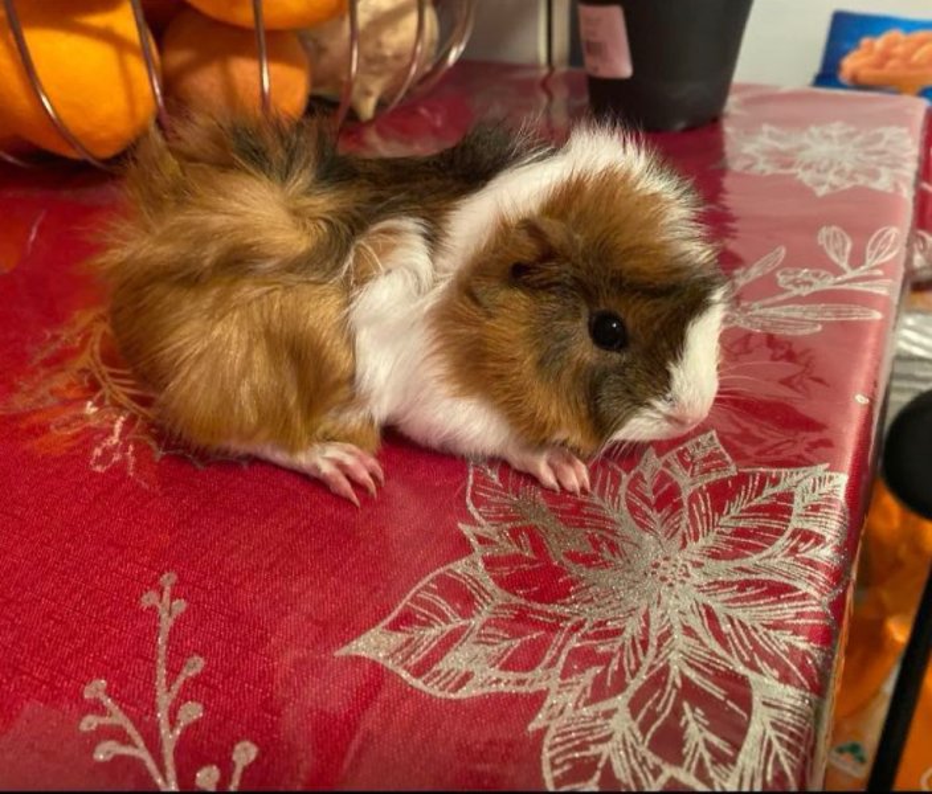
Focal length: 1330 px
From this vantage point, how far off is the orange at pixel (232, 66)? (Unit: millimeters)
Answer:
About 561 millimetres
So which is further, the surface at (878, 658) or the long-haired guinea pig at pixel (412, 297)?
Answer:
The surface at (878, 658)
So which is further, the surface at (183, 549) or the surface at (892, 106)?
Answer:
The surface at (892, 106)
